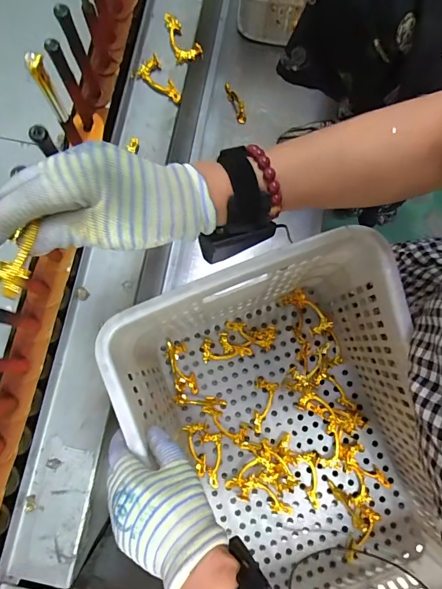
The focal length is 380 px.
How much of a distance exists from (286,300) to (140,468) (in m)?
0.401

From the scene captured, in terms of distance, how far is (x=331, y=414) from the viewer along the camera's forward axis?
0.646 metres

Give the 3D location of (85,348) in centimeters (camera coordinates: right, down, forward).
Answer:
(-18.9, 7.5, 52.9)

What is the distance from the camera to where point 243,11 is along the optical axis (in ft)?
2.600

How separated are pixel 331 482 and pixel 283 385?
0.582 ft

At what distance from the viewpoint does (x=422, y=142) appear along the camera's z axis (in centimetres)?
29.4

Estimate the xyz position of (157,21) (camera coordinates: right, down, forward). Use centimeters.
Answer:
(-10.4, -44.7, 62.1)

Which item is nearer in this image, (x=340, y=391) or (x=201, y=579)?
(x=201, y=579)

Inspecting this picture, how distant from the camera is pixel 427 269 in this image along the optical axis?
476 millimetres

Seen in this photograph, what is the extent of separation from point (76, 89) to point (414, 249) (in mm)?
506

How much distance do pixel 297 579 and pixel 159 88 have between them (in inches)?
31.98

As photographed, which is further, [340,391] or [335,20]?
[340,391]

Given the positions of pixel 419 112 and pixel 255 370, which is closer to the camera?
pixel 419 112

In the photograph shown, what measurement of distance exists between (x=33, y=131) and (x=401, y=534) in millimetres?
788

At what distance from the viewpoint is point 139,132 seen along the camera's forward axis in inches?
22.68

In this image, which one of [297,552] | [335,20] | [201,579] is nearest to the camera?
[201,579]

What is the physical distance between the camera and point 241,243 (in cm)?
35.2

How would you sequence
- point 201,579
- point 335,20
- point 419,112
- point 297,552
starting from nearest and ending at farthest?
point 419,112 → point 201,579 → point 335,20 → point 297,552

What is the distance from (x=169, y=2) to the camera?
0.621 metres

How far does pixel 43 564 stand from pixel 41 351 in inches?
10.29

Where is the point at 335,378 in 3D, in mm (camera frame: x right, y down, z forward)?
(202, 147, 665)

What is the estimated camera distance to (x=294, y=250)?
43.7cm

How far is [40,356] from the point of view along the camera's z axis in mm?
503
